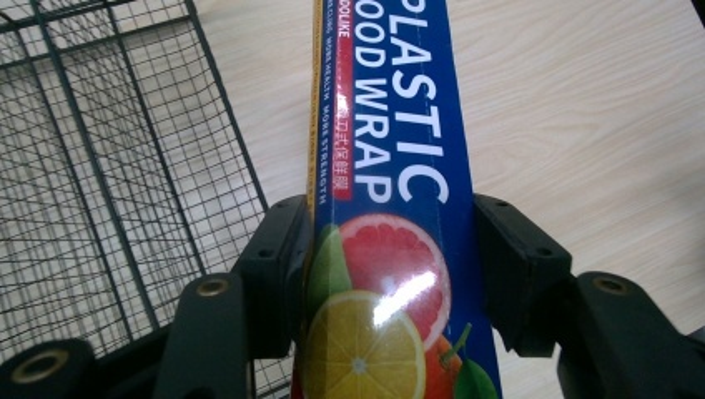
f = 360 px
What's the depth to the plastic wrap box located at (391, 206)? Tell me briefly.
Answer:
That's 89 mm.
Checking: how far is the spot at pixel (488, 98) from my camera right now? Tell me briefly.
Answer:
Somewhere near 380 mm.
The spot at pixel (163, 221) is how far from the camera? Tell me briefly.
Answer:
It's roughly 323 mm from the lens.
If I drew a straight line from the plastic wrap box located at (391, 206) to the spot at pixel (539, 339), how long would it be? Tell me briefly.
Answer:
My estimate is 43 mm.
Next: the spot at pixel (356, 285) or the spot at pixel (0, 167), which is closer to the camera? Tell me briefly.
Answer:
Looks like the spot at pixel (356, 285).
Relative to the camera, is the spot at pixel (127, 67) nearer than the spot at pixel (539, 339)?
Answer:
No
